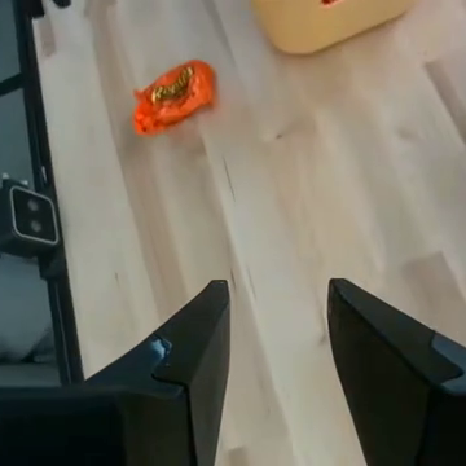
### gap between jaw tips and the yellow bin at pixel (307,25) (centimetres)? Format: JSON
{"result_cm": 25.0}

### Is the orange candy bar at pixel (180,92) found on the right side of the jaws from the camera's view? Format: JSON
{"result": false}

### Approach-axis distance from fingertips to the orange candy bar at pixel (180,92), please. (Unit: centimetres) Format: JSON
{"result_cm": 26.3}

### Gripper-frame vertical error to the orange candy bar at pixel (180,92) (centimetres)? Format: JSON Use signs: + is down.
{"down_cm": -4.1}

